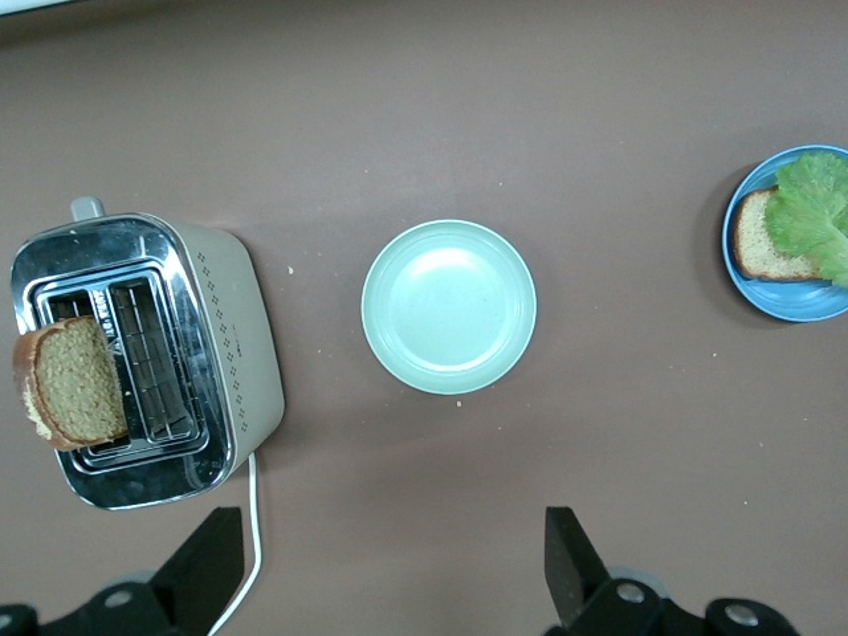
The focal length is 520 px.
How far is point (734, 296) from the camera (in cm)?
60.9
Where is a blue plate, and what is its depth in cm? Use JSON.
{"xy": [795, 297], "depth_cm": 59.9}
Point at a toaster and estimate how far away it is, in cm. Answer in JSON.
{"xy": [225, 333], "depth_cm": 46.4}
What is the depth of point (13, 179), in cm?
59.0
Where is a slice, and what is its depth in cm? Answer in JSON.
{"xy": [73, 378], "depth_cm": 41.0}
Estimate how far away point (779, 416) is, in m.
0.62
